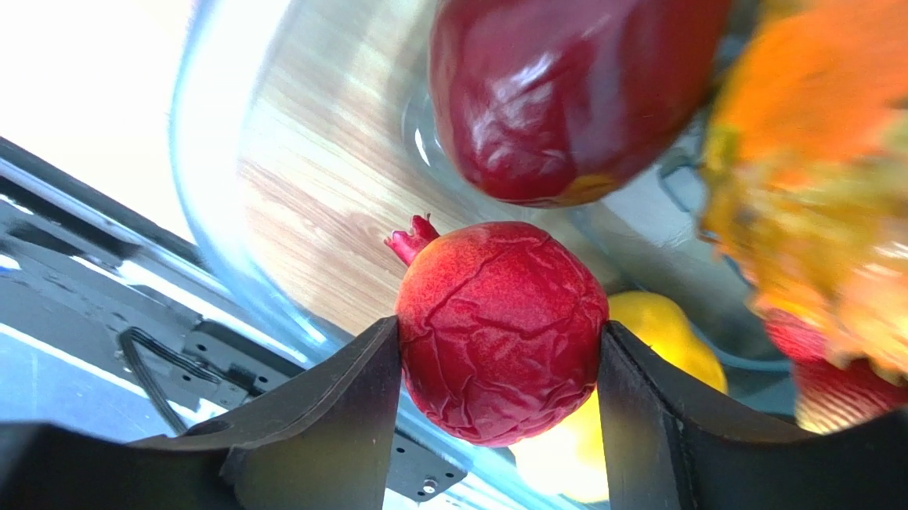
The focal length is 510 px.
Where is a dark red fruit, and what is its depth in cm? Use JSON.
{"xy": [569, 71], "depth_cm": 11.3}
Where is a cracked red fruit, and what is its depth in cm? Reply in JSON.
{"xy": [503, 306], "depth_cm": 12.6}
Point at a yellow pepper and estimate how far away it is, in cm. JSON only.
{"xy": [558, 457], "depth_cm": 18.0}
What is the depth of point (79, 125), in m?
0.230
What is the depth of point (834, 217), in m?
0.099
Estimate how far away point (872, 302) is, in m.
0.106
